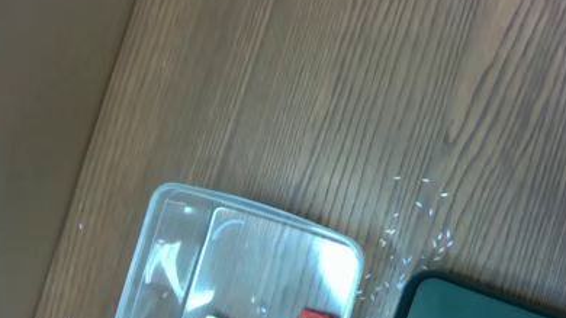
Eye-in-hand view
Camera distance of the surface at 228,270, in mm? 465
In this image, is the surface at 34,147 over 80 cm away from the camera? no
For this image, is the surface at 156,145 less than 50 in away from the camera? yes
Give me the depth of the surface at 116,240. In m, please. 0.517
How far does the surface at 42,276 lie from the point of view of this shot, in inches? 21.1
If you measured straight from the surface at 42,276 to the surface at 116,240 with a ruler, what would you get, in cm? 10.7
